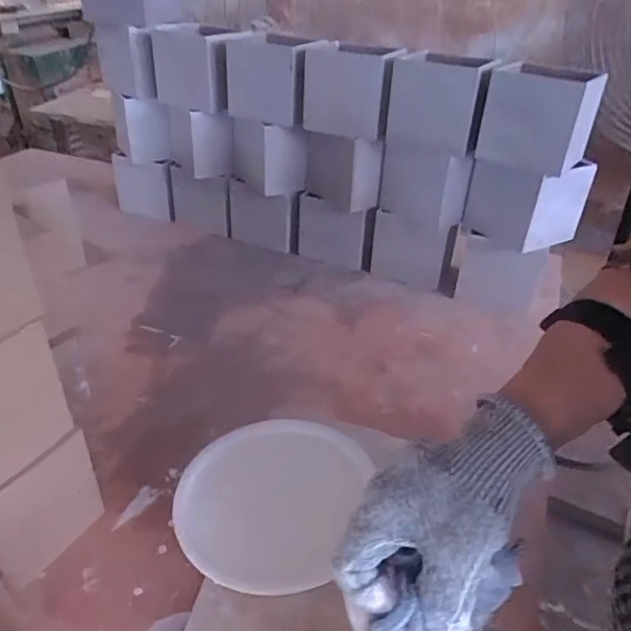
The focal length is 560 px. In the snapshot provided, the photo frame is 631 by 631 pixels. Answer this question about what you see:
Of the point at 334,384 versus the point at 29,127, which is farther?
the point at 29,127

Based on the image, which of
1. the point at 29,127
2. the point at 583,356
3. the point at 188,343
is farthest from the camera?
the point at 29,127

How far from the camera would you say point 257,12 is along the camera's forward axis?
244.2cm

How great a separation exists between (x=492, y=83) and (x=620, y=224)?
0.812 m

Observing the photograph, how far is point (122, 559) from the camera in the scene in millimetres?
490

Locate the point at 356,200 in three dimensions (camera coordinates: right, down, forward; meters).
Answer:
(0.060, -0.169, 0.816)

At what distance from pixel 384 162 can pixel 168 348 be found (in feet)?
1.302

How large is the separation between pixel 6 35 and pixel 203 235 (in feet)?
5.899

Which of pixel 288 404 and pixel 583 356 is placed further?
pixel 288 404

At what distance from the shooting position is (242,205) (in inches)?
35.92

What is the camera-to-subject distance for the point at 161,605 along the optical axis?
462 mm

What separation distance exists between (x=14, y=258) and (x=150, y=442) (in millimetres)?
274

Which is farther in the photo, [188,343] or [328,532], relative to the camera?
[188,343]

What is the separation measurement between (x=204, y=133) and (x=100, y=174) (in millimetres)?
510

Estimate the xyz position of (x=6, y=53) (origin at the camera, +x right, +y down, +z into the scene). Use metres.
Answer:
(-1.225, -1.039, 2.201)

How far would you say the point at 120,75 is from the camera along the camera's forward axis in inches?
41.29

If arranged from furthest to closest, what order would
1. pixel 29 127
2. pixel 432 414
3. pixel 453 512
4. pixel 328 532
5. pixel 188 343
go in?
1. pixel 29 127
2. pixel 188 343
3. pixel 432 414
4. pixel 328 532
5. pixel 453 512

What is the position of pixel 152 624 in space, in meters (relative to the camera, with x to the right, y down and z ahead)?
(-0.131, 0.249, 0.447)

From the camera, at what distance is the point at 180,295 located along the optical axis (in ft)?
2.705

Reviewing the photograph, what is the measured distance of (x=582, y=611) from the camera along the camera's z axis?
1175mm

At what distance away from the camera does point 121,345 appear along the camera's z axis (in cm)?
70.6

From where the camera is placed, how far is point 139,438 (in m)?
0.602

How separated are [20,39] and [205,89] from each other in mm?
1497
